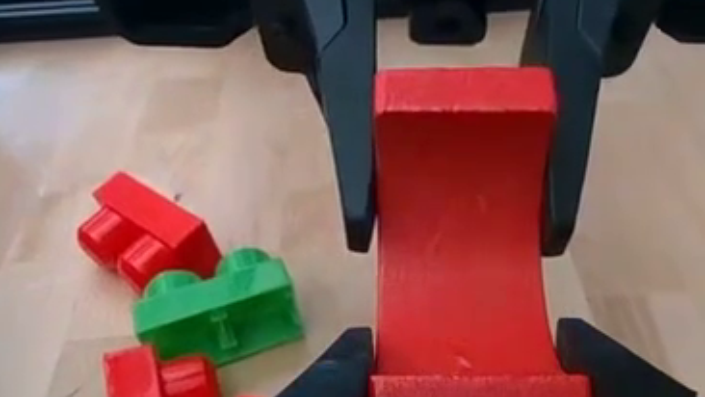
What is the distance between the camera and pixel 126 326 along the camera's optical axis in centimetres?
28.2

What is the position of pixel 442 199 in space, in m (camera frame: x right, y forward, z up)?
(0.015, 0.105, 0.000)

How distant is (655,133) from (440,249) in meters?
0.308

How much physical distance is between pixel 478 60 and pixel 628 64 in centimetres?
28.2

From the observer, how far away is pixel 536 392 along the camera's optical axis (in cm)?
7.8

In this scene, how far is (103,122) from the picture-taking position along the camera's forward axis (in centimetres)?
40.5

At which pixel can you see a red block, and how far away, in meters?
(465, 272), 0.099 meters

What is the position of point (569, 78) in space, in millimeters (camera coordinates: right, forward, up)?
(38, 111, 21)

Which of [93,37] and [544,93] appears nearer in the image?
[544,93]

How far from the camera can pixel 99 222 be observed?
0.971 ft

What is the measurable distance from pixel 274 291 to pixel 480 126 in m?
0.170

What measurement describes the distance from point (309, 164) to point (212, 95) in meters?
0.102

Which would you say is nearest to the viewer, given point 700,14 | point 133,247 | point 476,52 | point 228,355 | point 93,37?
point 700,14

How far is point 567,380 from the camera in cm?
8.0

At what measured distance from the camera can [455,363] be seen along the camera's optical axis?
0.090m

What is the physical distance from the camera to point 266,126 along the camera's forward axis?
15.35 inches

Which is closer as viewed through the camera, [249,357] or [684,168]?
[249,357]

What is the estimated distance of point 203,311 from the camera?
0.810 ft
